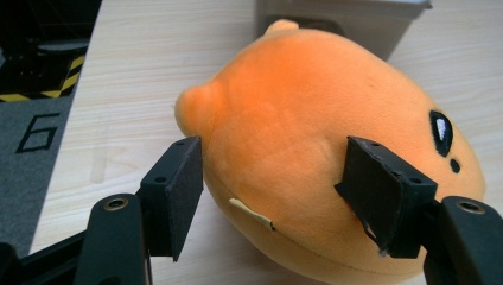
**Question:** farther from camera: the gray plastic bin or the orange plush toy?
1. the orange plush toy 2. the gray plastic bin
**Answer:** 2.

